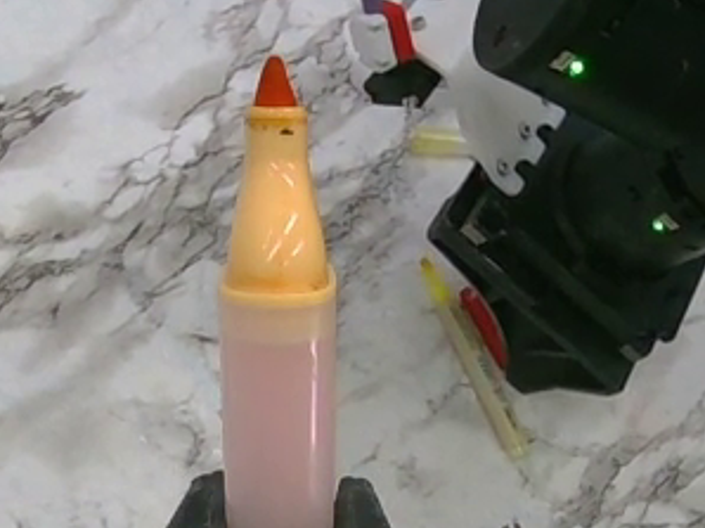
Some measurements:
> Compute the depth difference, the spot at (341, 8) minus the spot at (639, 81). In centimetres, please.
about 26.7 cm
> What's the camera depth reading for the spot at (254, 429), in centimetres?
about 10.8 cm
> How far does the spot at (254, 429) sit from the spot at (93, 8), in centimetres?
about 41.0 cm
> How far back from the lens is the spot at (365, 335), in centimetres?
about 43.0 cm
> Find the depth of the spot at (34, 500). In centimetres, please.
about 35.2 cm
